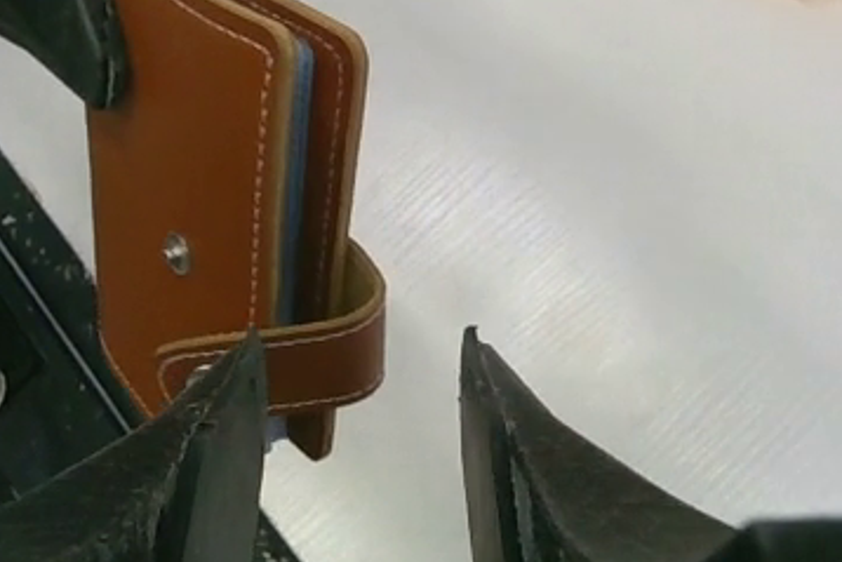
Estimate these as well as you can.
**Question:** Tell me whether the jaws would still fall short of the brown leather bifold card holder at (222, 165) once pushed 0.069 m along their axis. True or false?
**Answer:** False

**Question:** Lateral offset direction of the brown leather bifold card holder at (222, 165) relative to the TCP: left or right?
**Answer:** Compared with the jaws, the brown leather bifold card holder at (222, 165) is off to the left.

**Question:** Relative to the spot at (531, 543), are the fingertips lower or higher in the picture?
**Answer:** In the picture, the fingertips appear higher than the spot at (531, 543).

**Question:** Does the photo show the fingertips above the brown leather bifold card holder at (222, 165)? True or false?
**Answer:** False.

